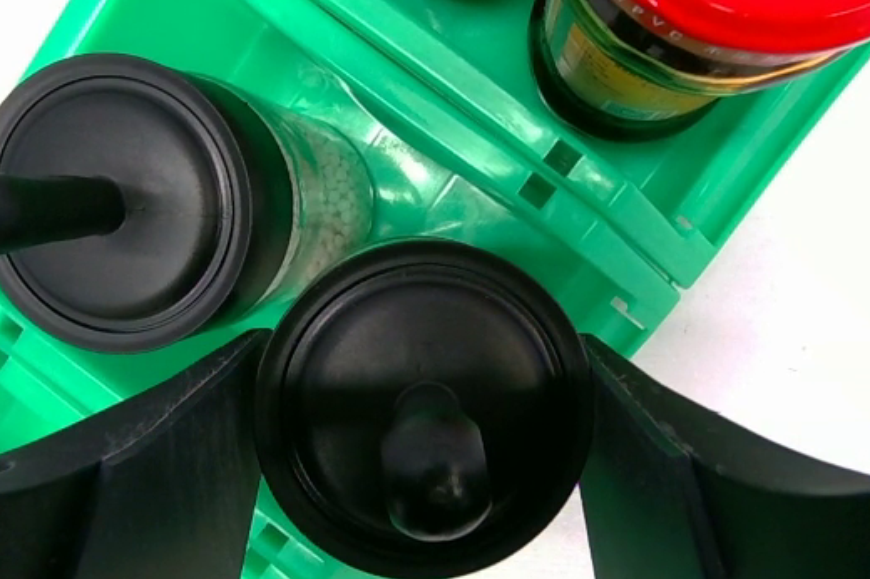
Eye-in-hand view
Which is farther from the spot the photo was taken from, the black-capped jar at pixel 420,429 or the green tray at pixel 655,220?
the green tray
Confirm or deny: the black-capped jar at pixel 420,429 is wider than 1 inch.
yep
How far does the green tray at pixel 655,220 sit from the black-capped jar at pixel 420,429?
9.8 centimetres
